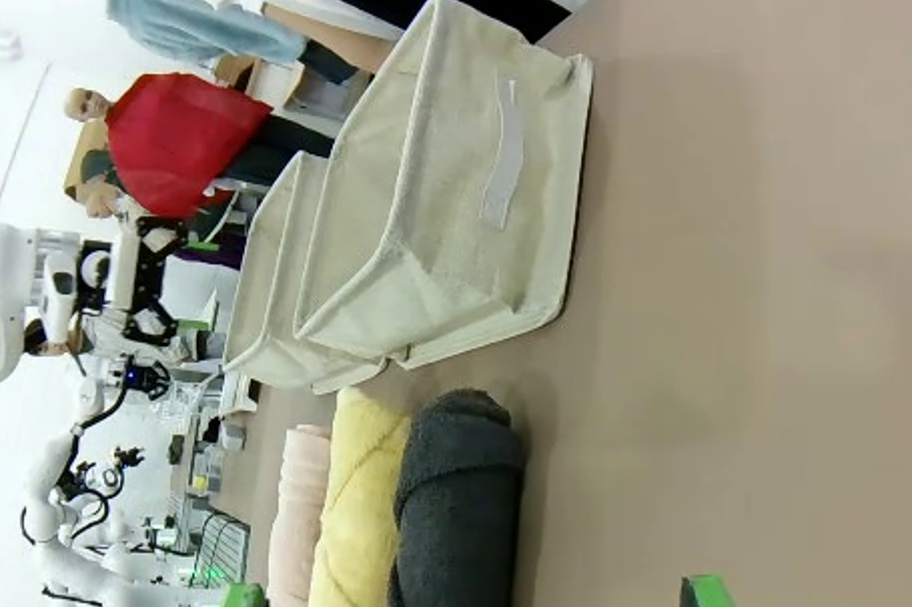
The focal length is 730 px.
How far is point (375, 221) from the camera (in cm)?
70.8
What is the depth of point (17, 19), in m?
4.025
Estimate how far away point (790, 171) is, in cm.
33.4
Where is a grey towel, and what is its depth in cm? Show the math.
Pixel: (458, 545)
Edges: (397, 548), (515, 558)
Apparent size = sqrt((515 - 397)**2 + (558 - 548)**2) = 118 px
True size ~ 7.7 cm
Depth = focal length * true size / apparent size = 730 * 7.7 / 118 = 47.6 cm
